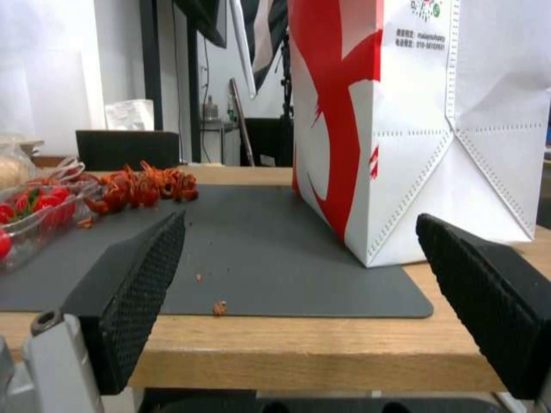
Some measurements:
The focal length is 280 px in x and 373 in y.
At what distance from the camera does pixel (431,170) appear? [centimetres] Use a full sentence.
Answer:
The distance between the lens and pixel (431,170) is 26 cm.
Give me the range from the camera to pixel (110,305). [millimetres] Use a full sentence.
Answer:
The range from the camera to pixel (110,305) is 73 mm.
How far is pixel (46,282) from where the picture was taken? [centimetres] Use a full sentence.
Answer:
The range from the camera to pixel (46,282) is 23 cm.
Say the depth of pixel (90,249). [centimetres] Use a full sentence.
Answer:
Relative to the camera, pixel (90,249) sits at a depth of 29 cm.
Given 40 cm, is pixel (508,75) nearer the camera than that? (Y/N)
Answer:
Y
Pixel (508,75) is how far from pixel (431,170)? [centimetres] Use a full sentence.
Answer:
Pixel (508,75) lies at a distance from pixel (431,170) of about 10 cm.
